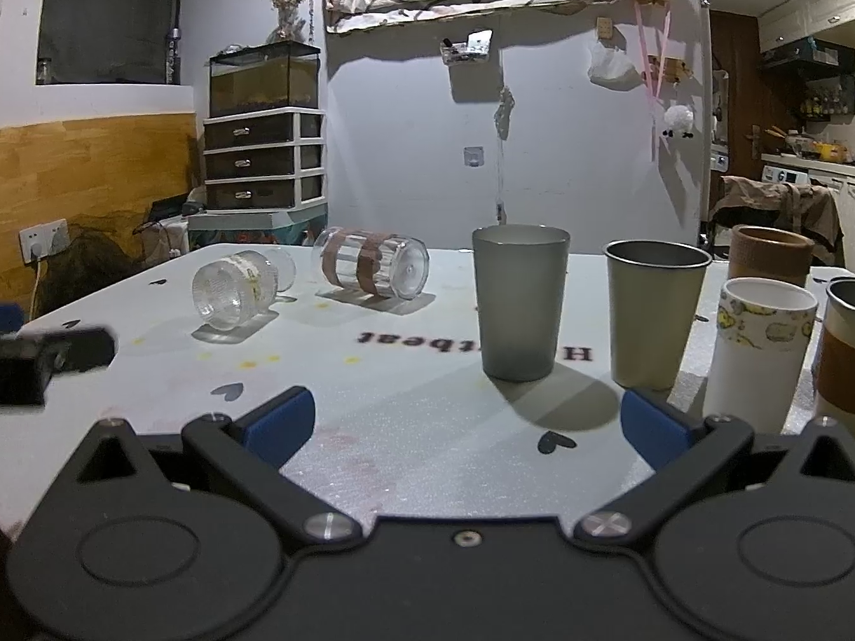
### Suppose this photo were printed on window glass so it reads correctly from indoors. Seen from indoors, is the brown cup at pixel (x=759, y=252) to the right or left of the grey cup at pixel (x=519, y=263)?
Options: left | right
right

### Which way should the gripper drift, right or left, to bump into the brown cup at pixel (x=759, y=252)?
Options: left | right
right

